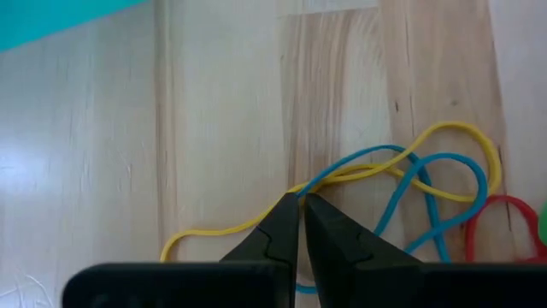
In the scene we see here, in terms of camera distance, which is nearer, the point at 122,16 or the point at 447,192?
the point at 447,192

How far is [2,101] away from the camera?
0.434 feet

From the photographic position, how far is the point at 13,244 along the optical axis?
0.125m

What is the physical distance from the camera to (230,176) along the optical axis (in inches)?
4.61

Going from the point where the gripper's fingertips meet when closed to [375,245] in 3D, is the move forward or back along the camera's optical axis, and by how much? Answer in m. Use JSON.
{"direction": "back", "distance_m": 0.045}

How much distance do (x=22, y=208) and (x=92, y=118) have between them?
0.173ft

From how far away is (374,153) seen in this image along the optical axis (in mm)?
111

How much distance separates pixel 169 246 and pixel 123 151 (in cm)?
4.7

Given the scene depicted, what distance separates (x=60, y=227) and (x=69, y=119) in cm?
4.9

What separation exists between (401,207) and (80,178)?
139mm

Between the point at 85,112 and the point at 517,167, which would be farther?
the point at 85,112

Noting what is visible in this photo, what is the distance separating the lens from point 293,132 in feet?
0.380

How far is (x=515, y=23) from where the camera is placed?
11.0cm

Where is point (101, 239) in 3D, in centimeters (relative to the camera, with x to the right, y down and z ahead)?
(-7.7, 3.7, 12.1)

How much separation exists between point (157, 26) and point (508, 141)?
156 mm

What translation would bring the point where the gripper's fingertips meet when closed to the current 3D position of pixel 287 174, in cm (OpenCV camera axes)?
(-0.5, -1.2, 0.5)

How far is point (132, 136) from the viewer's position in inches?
4.86

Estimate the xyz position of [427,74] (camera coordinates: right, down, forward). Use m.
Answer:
(0.062, -0.033, 0.112)

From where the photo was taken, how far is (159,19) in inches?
5.01

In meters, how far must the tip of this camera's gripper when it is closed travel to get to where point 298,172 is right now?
0.013

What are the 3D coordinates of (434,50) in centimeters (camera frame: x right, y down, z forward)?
(6.5, -4.3, 11.2)

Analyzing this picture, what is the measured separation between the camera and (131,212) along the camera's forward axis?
12.1 cm

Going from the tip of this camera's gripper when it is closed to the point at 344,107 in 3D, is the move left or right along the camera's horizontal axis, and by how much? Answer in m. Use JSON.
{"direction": "right", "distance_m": 0.018}

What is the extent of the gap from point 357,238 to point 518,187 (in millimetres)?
81
